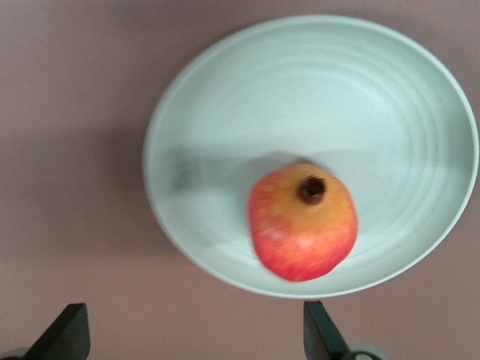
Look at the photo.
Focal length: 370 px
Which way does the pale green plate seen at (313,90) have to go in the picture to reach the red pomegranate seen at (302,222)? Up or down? down
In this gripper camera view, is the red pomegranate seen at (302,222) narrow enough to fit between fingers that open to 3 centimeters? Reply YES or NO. NO.
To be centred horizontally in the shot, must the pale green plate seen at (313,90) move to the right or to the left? left
